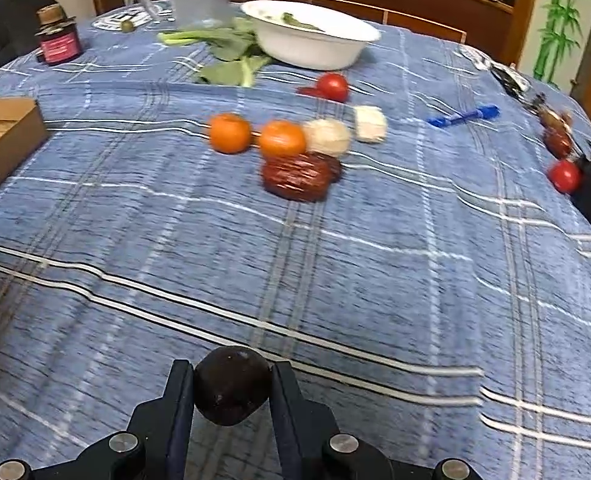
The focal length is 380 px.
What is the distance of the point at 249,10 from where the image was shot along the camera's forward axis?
354 millimetres

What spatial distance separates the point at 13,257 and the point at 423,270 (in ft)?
0.830

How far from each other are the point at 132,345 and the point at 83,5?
1730 mm

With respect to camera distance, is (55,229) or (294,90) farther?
(294,90)

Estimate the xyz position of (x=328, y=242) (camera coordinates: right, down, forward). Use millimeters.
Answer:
(20, 1, 218)

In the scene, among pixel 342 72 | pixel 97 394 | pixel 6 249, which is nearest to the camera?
pixel 97 394

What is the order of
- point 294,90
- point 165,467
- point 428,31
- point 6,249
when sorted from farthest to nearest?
point 428,31 → point 294,90 → point 6,249 → point 165,467

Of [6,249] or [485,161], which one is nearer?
[6,249]

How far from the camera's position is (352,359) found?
0.169 m

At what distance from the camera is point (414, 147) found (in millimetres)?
297

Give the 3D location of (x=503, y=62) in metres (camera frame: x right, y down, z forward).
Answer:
(0.548, -0.453, 0.768)

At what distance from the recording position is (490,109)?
368mm

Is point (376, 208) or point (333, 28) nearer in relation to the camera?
point (376, 208)

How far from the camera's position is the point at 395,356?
0.172 meters

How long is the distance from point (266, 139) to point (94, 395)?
0.623 feet

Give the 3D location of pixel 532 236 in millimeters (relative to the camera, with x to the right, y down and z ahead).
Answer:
(179, -7, 240)

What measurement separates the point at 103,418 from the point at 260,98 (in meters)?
0.274

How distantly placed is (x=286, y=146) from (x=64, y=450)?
0.220 meters

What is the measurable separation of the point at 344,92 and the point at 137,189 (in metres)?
0.204

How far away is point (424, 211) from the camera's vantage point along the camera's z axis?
9.54 inches

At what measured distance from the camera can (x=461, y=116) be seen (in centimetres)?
34.2

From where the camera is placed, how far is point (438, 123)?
0.326 meters

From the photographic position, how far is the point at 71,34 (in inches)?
15.51
